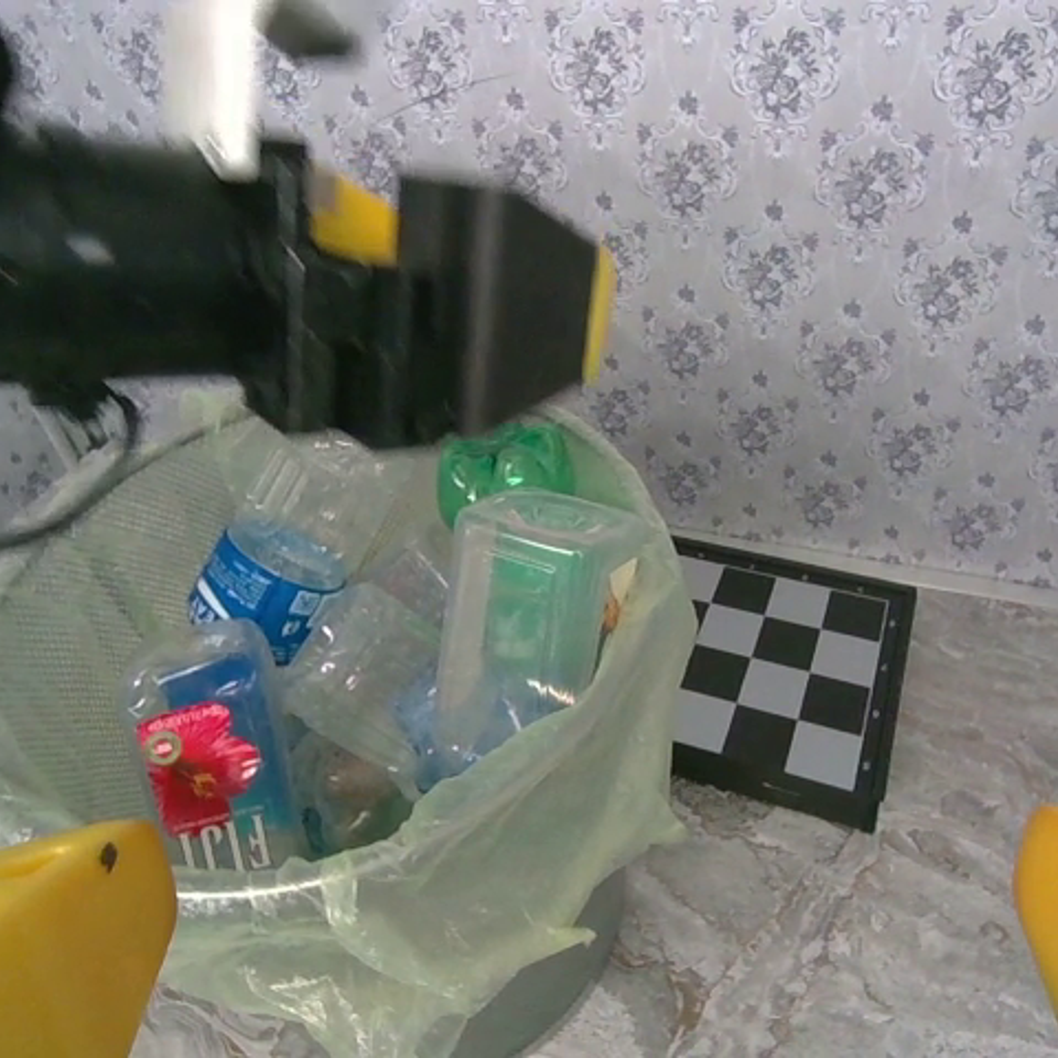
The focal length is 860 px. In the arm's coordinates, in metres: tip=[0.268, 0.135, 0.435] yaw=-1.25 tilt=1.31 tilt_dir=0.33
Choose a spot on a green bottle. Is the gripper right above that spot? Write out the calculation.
Green bottle: at (499, 470)
Going straight down, the gripper lands: below the picture
Offset right in the picture: about -0.045 m
Offset up in the picture: about 0.243 m
Picture right, in the arm's axes = (cos(yaw), sin(yaw)) = (cos(-1.25), sin(-1.25)) = (0.315, -0.949)
Picture up, in the arm's axes = (-sin(yaw), cos(yaw)) = (0.949, 0.315)
Move = offset right * picture right + offset up * picture up = -0.045 * (0.315, -0.949) + 0.243 * (0.949, 0.315) = (0.216, 0.119) m
New position = tip + move = (0.268, 0.135) + (0.216, 0.119) = (0.484, 0.254) m
Distance to move = sqrt(0.216^2 + 0.119^2) = 0.247 m
Lined up (within 0.02 m)? 0.247 >= 0.02, so no
